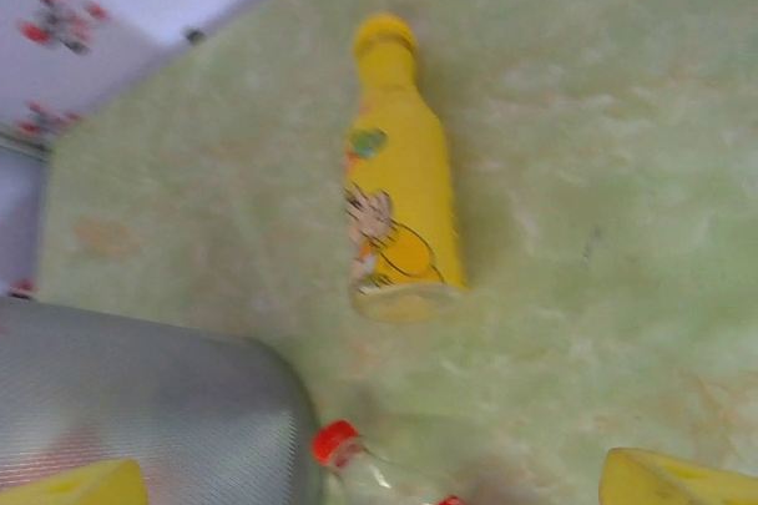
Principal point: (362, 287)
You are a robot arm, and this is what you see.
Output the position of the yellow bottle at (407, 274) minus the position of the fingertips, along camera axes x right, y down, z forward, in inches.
(0.8, -1.7, 6.3)
